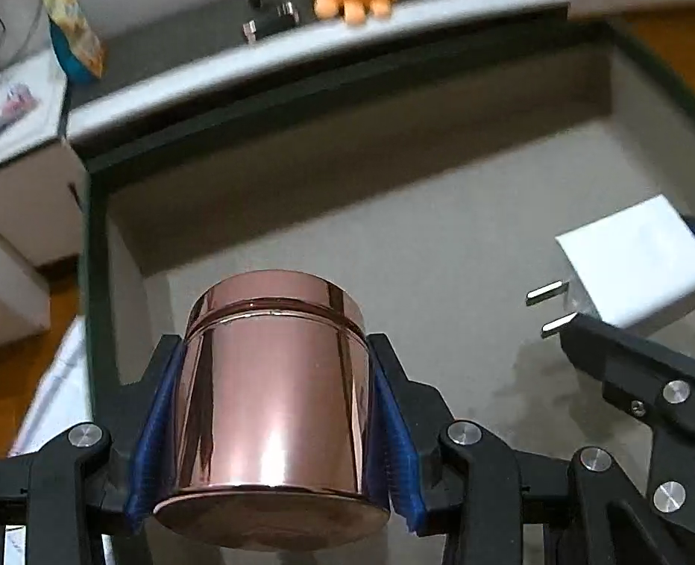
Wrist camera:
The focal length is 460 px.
What depth would a depth sensor at the camera report for the point at <288, 431> in centimetres? Digits only.
7.6
What depth would a depth sensor at the camera report for the point at <497, 137> in centimetres? Digits only.
21.9
What depth would a depth sensor at the camera report for the rose-gold metal tin at <273, 408> in centimetres? Digits only.
7.9
What depth would a depth sensor at the camera report for the grey tray at <355, 214> in centimetres? Digits only.
20.9
What depth would a depth sensor at the camera report for the point at <182, 385> in centimetres? Digits only.
8.9
What depth would a depth sensor at the camera report for the point at <119, 16> in centimetres? Digits only.
87.4
Camera-wise, the point at <541, 446> or the point at <42, 317>, which is closer?
point at <541, 446>
